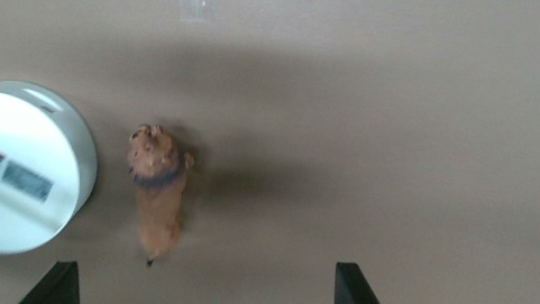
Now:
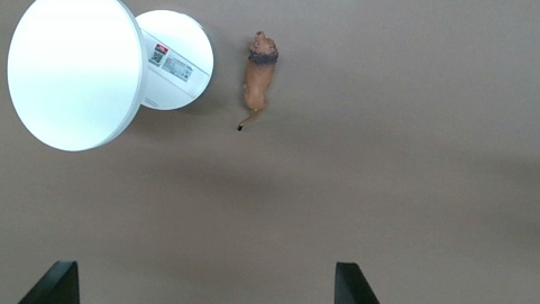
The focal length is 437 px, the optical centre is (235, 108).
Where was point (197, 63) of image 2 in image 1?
[56, 172]
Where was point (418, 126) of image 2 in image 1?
[446, 241]
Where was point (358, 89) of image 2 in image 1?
[342, 188]
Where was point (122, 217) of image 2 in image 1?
out of view
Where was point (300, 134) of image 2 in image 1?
[250, 262]
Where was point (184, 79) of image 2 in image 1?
[41, 197]
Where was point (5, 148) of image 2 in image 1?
out of view
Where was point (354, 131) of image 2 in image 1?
[339, 254]
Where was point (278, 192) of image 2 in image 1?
out of view
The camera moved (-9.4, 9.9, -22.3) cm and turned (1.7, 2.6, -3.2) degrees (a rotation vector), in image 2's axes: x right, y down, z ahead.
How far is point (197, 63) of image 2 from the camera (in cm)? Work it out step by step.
In image 1: (56, 172)
Lens distortion: small
With the camera's turn undone = (56, 172) rotated by (-1.7, -2.6, 3.2) degrees = (28, 176)
Parallax in x = 28 − 197 = -169 px
Pixels from centre = 28 − 235 = -207 px
Depth = (focal length × move right − pixels from centre × move ahead) / parallax = (437 × (-9.4) − (-207) × (-22.3)) / (-169) = (-4107.8 − 4616.1) / (-169) = -8723.9 / (-169) = 51.6 cm
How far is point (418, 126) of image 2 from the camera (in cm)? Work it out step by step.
In image 1: (446, 241)
Lens distortion: small
With the camera's turn undone = (446, 241) rotated by (-1.7, -2.6, 3.2) degrees = (416, 263)
Parallax in y = 263 − 126 = 137 px
Pixels from centre = 263 − 108 = 155 px
Depth = (focal length × move down − pixels from centre × move ahead) / parallax = (437 × 9.9 − 155 × (-22.3)) / 137 = (4326.3 − (-3456.5)) / 137 = 7782.8 / 137 = 56.8 cm
